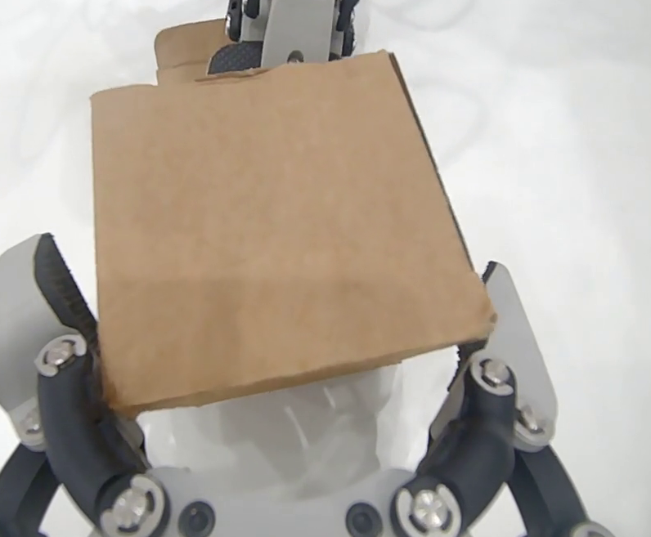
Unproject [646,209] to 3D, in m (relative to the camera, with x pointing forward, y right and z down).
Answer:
(0.194, 0.154, -0.028)

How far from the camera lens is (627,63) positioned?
0.23 m

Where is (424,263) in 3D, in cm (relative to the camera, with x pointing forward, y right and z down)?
(8.7, 2.1, -0.1)

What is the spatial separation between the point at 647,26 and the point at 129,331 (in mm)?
330

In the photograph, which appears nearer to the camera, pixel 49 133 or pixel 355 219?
pixel 355 219

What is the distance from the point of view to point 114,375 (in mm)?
72

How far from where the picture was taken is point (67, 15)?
0.665 ft

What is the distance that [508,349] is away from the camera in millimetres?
93

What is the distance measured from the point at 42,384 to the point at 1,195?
0.498ft

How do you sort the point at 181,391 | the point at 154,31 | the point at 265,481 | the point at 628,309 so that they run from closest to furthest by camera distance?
the point at 181,391 < the point at 265,481 < the point at 628,309 < the point at 154,31

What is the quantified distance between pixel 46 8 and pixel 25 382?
246 millimetres

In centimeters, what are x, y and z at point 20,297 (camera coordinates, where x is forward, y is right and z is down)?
(7.6, -6.4, 0.6)

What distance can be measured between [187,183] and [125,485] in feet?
0.20

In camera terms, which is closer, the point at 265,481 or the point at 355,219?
the point at 355,219

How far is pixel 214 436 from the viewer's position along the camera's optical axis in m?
0.14

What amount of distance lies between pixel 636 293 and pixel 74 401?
21.4cm

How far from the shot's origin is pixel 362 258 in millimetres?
85

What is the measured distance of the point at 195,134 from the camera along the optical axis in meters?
0.09

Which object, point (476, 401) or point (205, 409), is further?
point (205, 409)

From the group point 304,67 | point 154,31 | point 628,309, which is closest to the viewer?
point 304,67

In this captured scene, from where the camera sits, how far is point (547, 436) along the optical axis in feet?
0.27

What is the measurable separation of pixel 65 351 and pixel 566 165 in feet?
0.73

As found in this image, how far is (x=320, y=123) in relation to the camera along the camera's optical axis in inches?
3.74
